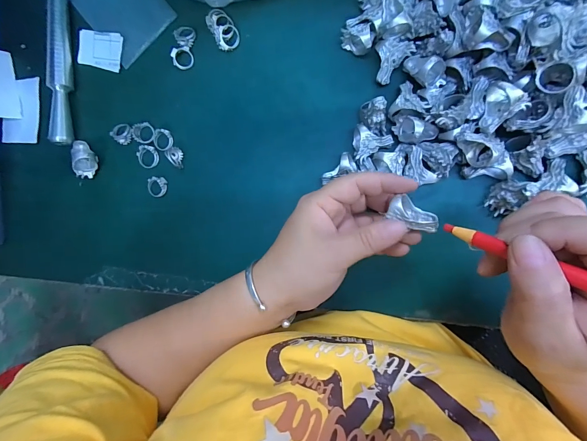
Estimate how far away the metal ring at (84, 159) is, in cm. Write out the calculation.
Edges: (83, 140), (83, 178)
Real size ≈ 4.1 cm
Size in the image = 178 - 140 = 38 px
Focal length ≈ 300 px
Distance from the camera = focal length * real size / size in the image = 300 * 4.1 / 38 = 32.4 cm
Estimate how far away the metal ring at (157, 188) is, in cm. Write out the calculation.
Edges: (157, 176), (157, 198)
Real size ≈ 2.3 cm
Size in the image = 198 - 176 = 22 px
Distance from the camera = focal length * real size / size in the image = 300 * 2.3 / 22 = 31.4 cm
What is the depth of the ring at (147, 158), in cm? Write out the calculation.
Edges: (147, 145), (147, 169)
Real size ≈ 2.5 cm
Size in the image = 169 - 145 = 24 px
Distance from the camera = focal length * real size / size in the image = 300 * 2.5 / 24 = 31.2 cm
